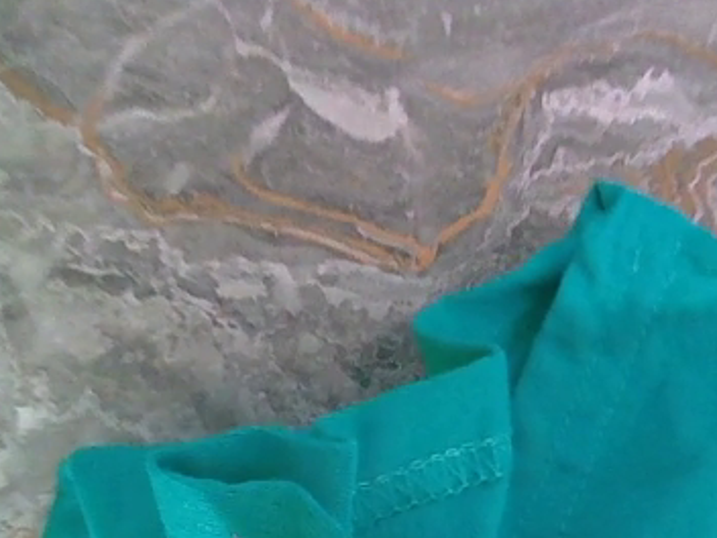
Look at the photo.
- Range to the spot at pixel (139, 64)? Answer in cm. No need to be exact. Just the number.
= 18
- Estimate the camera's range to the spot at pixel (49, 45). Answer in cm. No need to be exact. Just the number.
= 18
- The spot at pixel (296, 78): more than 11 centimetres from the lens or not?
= yep
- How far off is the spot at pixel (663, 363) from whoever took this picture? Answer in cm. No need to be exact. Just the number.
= 19
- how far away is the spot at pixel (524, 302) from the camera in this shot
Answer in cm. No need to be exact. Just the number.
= 19
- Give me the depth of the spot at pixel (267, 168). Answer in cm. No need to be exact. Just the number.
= 18
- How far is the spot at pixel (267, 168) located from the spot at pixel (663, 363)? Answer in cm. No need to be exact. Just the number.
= 10
